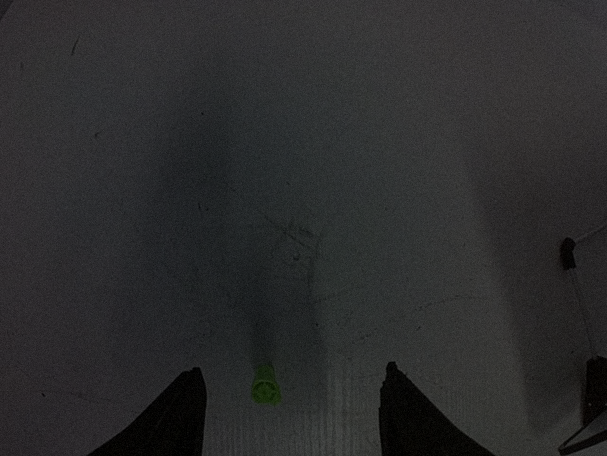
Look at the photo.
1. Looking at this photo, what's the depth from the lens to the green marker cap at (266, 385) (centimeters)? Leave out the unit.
12.7
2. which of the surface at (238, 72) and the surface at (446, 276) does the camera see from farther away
surface at (238, 72)
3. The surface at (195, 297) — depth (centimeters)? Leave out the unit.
17.0
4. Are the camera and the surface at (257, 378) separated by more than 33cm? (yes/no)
no
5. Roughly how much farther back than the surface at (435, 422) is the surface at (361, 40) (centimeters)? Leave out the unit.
17.0
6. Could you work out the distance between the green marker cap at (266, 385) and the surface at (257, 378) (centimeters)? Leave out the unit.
0.9
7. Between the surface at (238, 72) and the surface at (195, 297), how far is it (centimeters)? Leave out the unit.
15.5
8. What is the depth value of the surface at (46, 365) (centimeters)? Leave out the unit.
14.9
